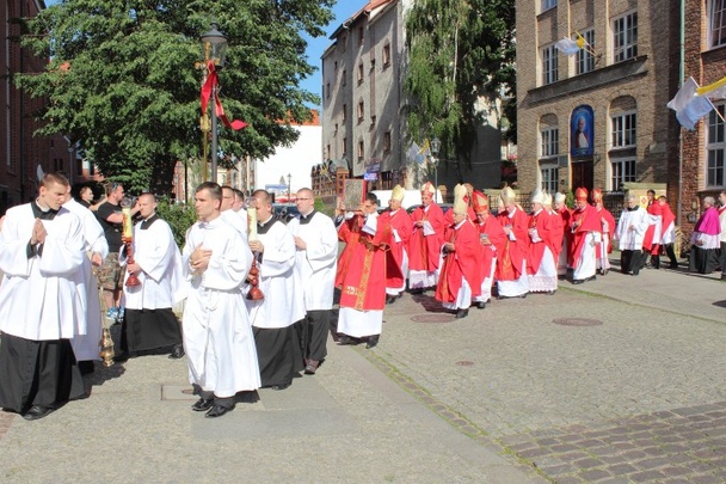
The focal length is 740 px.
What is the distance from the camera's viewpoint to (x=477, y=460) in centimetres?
501

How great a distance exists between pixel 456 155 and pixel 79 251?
104ft

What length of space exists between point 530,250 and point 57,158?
49287 mm

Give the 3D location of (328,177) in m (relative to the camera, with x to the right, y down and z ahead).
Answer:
(-2.25, -4.26, 48.66)

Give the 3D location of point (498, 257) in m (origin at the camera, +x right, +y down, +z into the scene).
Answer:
(2.44, 0.28, 13.28)

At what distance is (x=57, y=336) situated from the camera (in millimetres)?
5989

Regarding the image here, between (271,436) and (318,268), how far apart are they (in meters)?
2.84

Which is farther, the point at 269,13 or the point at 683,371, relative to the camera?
the point at 269,13

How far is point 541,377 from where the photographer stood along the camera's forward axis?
7.32 m

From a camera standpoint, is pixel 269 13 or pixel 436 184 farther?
pixel 436 184

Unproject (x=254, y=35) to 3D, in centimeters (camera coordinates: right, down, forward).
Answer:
(-339, -648, 2312)

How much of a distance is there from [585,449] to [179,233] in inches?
562

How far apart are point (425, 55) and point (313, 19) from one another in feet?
36.1

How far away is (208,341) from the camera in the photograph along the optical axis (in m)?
5.94

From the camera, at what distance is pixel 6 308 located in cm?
596

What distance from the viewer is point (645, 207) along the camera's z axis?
17.0m

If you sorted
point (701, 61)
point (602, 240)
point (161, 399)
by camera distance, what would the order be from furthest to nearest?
1. point (701, 61)
2. point (602, 240)
3. point (161, 399)

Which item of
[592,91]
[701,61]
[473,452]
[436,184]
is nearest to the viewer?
[473,452]

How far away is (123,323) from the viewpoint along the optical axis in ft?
27.0

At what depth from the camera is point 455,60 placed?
35980 millimetres

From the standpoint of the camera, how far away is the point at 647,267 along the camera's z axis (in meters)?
18.0

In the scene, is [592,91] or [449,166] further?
[449,166]

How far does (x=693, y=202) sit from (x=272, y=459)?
1941 centimetres
